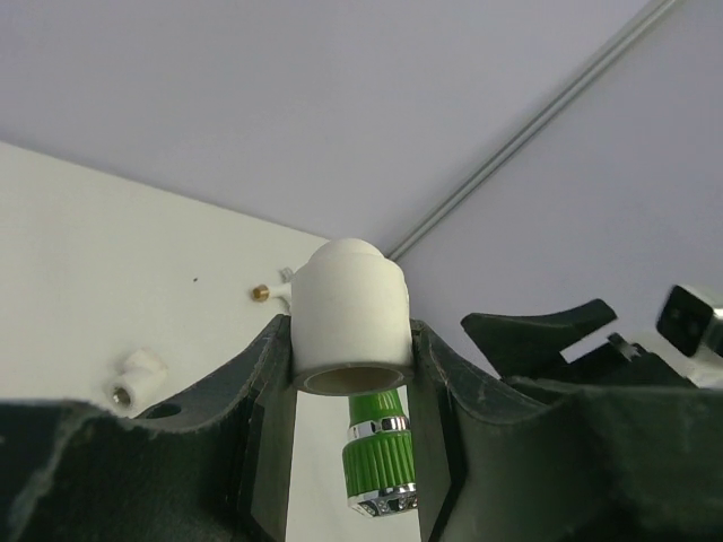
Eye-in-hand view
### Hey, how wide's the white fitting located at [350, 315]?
3 centimeters, roughly.

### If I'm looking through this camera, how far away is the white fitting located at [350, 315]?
Looks like 11 centimeters.

